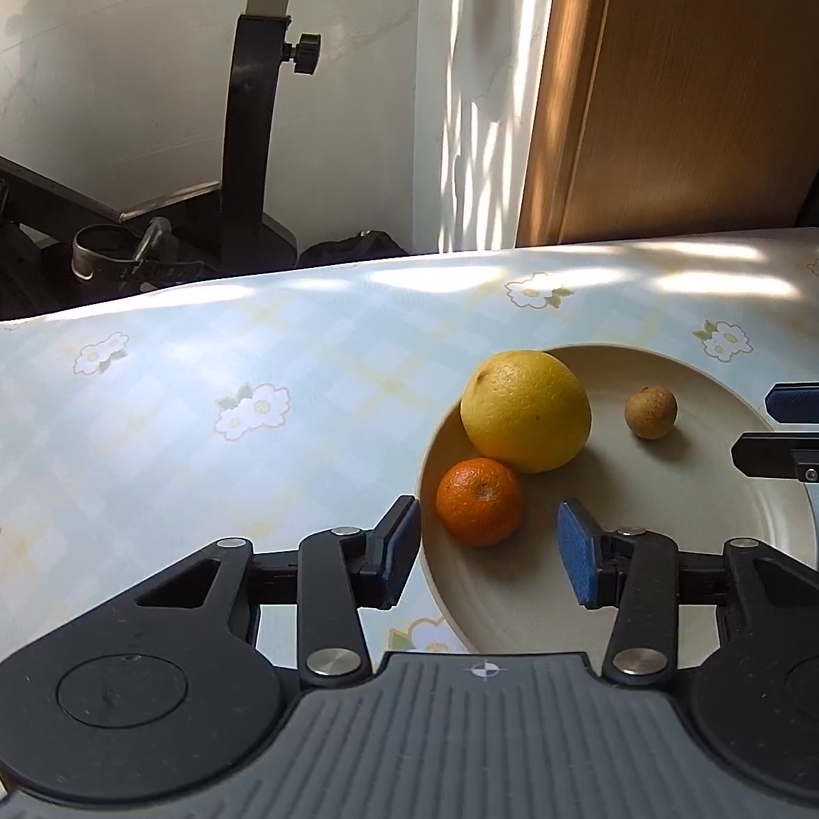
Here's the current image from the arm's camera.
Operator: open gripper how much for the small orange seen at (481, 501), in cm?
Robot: ~3.8 cm
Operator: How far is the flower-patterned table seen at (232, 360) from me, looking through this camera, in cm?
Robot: ~29.0 cm
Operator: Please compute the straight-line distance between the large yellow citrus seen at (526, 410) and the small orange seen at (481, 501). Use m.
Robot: ~0.042 m
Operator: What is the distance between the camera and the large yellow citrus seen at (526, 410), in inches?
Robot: ~8.6 in
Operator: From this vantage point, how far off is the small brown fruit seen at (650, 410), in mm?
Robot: ~259 mm
